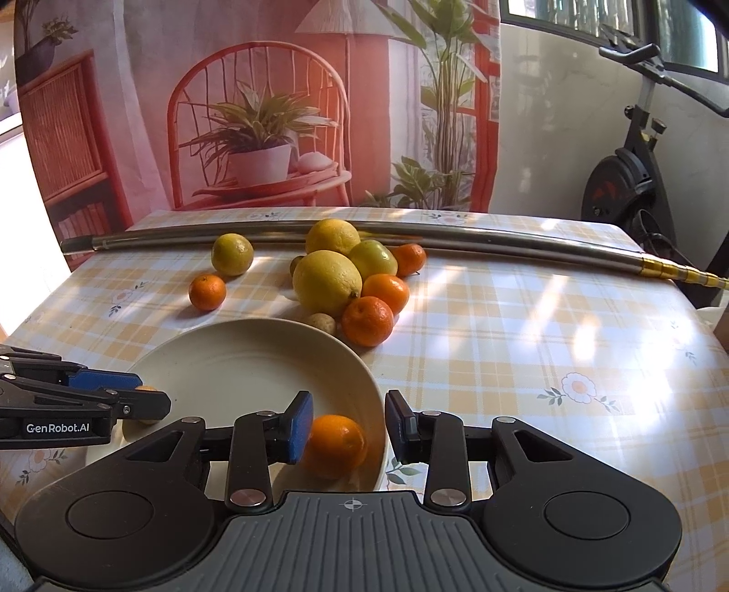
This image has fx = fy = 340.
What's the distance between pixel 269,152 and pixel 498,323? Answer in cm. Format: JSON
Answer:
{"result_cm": 62.3}
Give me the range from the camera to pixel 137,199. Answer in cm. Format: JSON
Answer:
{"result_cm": 60.8}
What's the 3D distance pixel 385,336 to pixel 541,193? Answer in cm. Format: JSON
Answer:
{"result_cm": 138.8}
